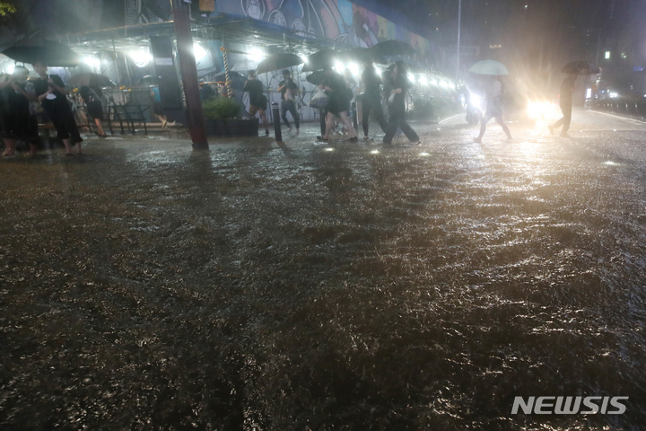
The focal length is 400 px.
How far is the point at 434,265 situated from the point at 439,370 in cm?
98

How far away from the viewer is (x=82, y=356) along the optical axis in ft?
5.29

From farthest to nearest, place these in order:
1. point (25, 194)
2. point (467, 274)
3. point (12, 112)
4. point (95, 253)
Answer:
point (12, 112) → point (25, 194) → point (95, 253) → point (467, 274)

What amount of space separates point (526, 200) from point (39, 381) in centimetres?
391

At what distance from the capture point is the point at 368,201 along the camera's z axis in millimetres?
3994

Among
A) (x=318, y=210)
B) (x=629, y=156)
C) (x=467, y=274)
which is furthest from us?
(x=629, y=156)

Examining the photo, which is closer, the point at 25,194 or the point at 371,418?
the point at 371,418

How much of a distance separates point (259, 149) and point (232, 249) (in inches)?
249

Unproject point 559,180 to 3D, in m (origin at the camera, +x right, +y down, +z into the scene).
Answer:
(2.82, -0.41, 4.77)

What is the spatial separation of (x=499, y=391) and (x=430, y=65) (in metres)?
49.2

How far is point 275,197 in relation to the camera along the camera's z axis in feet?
14.0

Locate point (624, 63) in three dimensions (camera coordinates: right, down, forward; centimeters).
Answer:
(4972, -2512, 6606)

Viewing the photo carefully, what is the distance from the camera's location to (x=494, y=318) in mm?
1799

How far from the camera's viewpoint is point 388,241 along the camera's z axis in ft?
9.29

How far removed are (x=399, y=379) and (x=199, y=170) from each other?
546 cm

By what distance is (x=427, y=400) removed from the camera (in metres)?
1.35

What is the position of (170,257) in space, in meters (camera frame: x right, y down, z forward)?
(-1.01, 0.27, 2.63)

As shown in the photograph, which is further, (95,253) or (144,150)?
(144,150)

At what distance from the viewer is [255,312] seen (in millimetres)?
1906

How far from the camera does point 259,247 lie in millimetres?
2773

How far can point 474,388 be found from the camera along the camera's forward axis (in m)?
1.39

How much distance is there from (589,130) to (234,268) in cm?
1295

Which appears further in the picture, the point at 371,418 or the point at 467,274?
the point at 467,274
